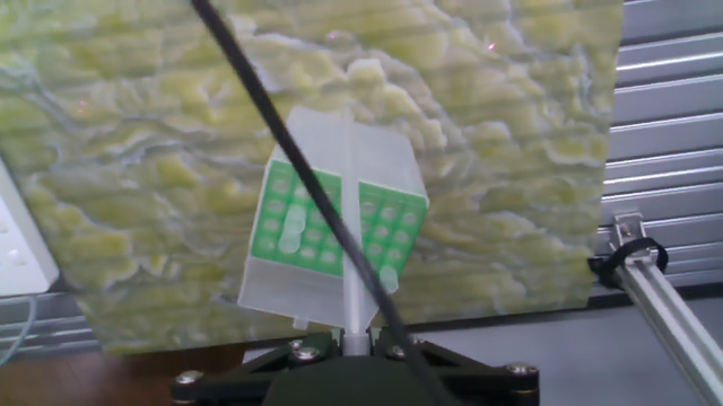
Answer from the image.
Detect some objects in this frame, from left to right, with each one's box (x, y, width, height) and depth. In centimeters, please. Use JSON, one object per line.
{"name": "white power strip", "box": [0, 159, 59, 138], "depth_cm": 52.3}
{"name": "green white tube rack", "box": [238, 107, 190, 226], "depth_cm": 40.6}
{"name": "silver aluminum profile bar", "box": [611, 213, 112, 193], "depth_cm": 43.4}

